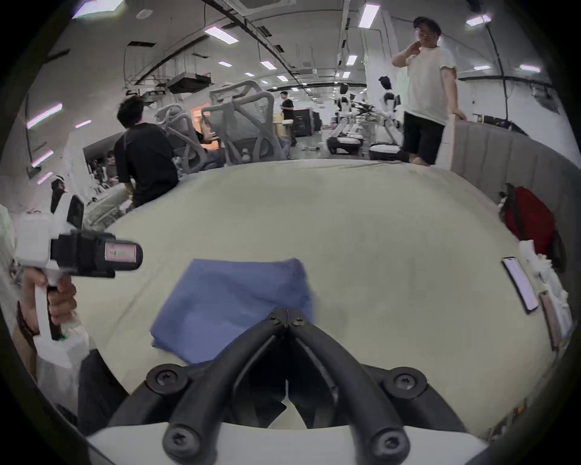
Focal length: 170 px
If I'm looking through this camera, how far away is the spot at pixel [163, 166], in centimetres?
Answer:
Close to 83.5 cm.
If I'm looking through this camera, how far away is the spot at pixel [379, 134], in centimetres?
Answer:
Close to 284.3 cm.
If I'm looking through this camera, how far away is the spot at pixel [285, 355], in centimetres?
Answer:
Close to 8.0 cm.
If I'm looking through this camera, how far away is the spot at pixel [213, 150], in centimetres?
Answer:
Close to 154.9 cm.
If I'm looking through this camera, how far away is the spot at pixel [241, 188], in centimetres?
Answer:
Close to 66.2 cm.
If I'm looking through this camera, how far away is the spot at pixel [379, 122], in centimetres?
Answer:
Close to 255.3 cm.
